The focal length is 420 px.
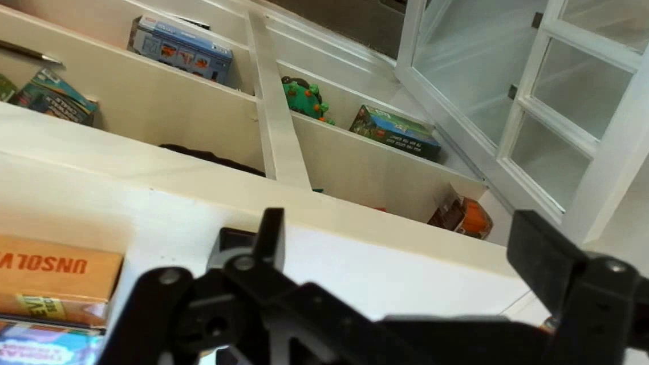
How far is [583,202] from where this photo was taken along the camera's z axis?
2.119 feet

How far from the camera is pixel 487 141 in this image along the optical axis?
928 millimetres

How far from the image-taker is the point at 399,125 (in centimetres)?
103.9

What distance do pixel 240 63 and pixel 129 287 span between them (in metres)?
0.664

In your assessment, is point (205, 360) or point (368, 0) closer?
point (205, 360)

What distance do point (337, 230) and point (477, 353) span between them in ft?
1.020

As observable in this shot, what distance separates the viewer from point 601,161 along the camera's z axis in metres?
0.610

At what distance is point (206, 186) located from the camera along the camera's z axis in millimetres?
357

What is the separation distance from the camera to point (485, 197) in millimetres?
899

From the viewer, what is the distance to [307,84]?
99.2 cm

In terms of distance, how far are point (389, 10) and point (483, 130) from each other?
1.940 ft

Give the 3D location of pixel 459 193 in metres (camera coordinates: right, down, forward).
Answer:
(0.292, 0.023, 0.909)

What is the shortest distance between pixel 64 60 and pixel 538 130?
2.649 ft

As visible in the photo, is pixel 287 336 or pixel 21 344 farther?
pixel 21 344

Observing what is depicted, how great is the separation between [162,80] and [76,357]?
45.1 cm

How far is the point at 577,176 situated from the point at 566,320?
28.25 inches

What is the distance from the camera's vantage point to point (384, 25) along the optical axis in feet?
4.505

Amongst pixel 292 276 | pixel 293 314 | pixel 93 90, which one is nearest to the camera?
pixel 293 314

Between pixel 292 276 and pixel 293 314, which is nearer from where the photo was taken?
pixel 293 314

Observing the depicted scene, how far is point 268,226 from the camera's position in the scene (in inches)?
5.44

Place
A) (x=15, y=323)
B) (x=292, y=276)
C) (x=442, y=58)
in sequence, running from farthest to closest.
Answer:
(x=442, y=58)
(x=292, y=276)
(x=15, y=323)

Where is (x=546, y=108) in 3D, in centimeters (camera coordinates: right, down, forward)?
(38.9, -13.1, 74.2)

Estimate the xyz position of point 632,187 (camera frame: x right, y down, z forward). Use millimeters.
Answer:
(494, 9, 683)
